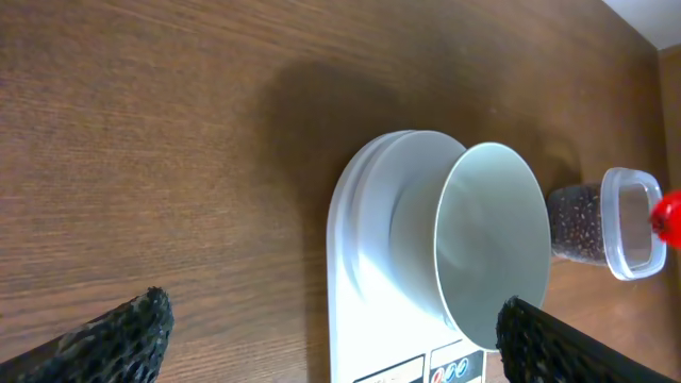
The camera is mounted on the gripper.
Should the end effector go left or right so it's aligned with the scale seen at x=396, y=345?
Answer:
Right.
By how much should the gripper move forward to bring its tips level with the scale?
Answer:
92 millimeters.
